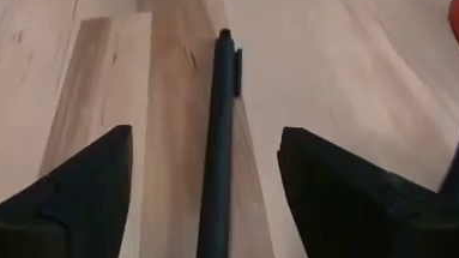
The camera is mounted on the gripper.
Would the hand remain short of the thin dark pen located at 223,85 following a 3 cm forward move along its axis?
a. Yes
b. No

a

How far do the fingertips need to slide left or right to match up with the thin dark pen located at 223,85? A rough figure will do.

right: 1 cm

